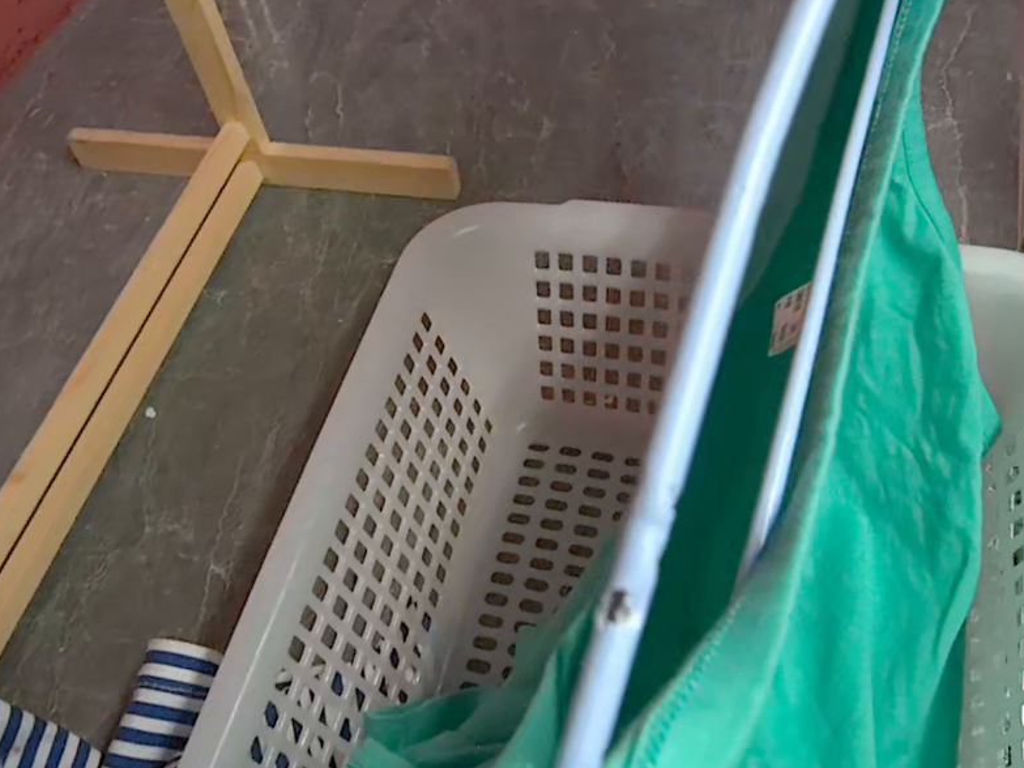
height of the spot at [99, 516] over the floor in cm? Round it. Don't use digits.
Zero centimetres.
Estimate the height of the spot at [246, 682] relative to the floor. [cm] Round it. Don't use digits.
Ten centimetres.
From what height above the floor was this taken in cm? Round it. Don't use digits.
Thirty-six centimetres.
